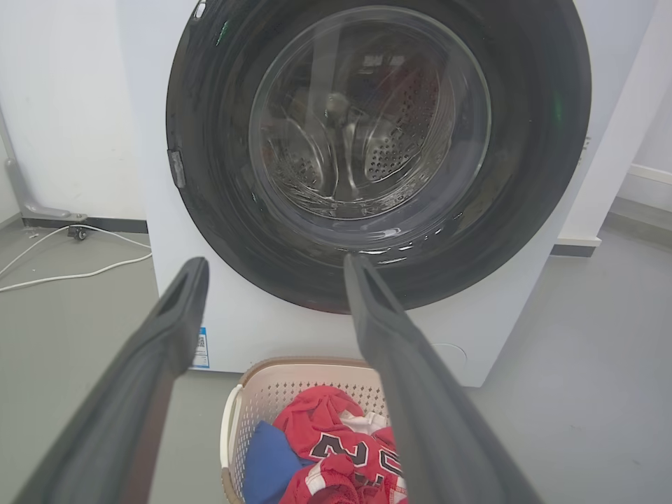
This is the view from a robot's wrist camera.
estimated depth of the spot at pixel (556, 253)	1288 mm
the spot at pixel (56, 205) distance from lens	1040 mm
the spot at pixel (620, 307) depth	1056 mm
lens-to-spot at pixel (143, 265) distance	971 mm
